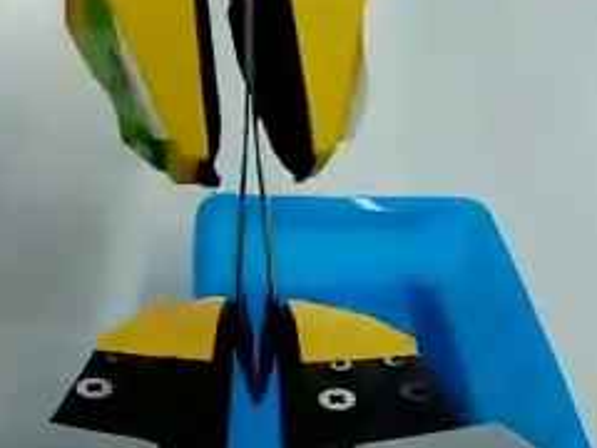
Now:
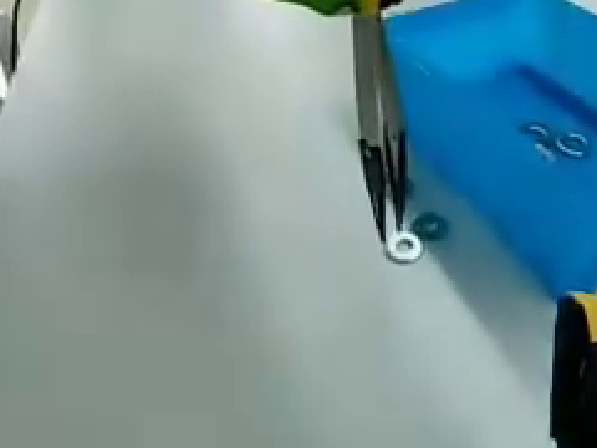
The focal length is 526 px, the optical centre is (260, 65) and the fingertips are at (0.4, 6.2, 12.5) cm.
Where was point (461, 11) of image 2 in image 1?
[365, 216]
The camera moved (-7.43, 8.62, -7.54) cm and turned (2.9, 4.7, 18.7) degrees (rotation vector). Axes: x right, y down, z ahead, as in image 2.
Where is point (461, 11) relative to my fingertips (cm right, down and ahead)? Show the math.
Match in image 1: (365, 216)
Lens distortion: small
Corrected for the turn = (365, 216) rotated by (-2.9, -4.7, -18.7) degrees = (369, 207)
Shift in y = 207 - 11 = 196 px
Pixels from centre = 207 - 65 = 142 px
Depth = (focal length · move down - pixels from centre · move ahead) / shift = (526 · 8.62 - 142 · (-7.54)) / 196 = (4534.12 - (-1070.68)) / 196 = 5604.8 / 196 = 28.6 cm
Right of the camera ≈ 11.6 cm
Down from the camera ≈ -3.1 cm
Offset = (right, down, depth) - fingertips = (11.6, -3.1, 28.6) - (0.4, 6.2, 12.5) = (11.2, -9.3, 16.1) cm
Between the fingers? no
